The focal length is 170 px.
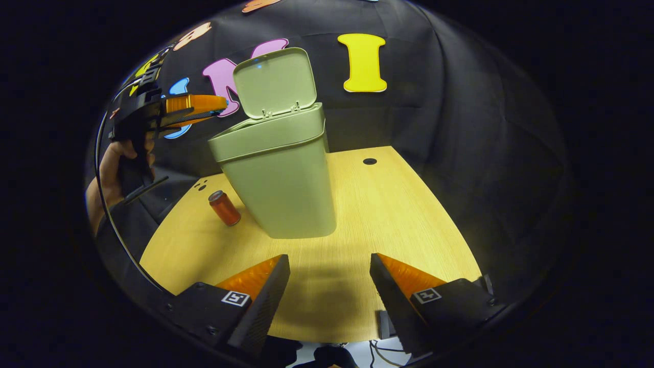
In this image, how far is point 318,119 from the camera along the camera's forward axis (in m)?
0.220

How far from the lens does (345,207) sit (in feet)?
1.395

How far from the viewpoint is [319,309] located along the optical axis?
0.215 metres

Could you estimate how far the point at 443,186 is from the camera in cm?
63.4

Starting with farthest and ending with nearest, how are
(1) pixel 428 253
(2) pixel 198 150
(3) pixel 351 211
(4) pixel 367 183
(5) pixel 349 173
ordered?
1. (2) pixel 198 150
2. (5) pixel 349 173
3. (4) pixel 367 183
4. (3) pixel 351 211
5. (1) pixel 428 253

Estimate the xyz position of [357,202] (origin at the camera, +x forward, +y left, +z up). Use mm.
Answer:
(433, -82, -39)

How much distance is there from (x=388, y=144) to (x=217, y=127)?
74.7 cm

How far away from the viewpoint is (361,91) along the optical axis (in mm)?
474

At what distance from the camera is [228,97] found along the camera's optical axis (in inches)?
17.39

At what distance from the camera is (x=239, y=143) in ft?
0.693

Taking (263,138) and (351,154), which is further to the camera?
(351,154)

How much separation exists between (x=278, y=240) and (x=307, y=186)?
19.5 centimetres

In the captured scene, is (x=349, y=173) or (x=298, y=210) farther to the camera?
(x=349, y=173)

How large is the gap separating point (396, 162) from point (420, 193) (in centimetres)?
20.5

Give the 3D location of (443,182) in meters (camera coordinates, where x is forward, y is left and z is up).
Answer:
(0.630, -0.540, 0.037)

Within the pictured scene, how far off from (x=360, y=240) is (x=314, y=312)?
0.195 m

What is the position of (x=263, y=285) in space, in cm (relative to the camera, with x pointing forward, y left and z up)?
(8.8, 4.3, -7.5)

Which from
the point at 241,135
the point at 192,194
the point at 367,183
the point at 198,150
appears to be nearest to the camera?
the point at 241,135

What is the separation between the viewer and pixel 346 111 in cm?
54.1

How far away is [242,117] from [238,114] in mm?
22

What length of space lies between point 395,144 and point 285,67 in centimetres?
56.1

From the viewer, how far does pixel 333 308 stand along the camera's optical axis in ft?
0.699

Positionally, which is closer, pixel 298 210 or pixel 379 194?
pixel 298 210
